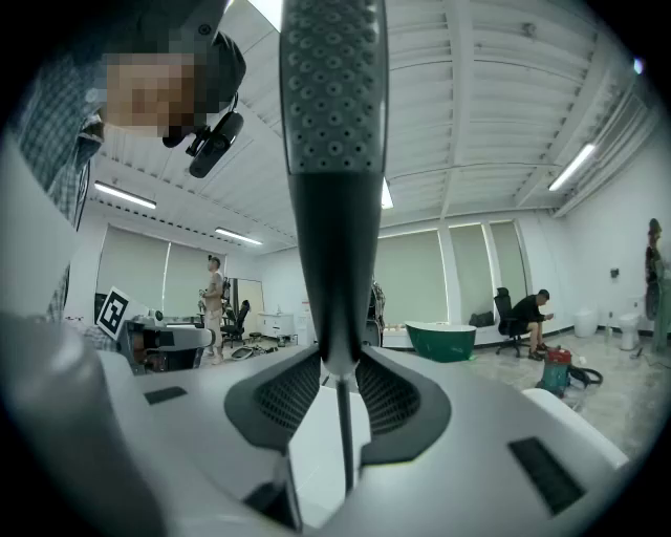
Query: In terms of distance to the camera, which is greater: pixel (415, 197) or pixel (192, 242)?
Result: Pixel (192, 242).
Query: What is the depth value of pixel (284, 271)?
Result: 4.68 meters.
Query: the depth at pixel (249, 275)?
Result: 4.84 meters.
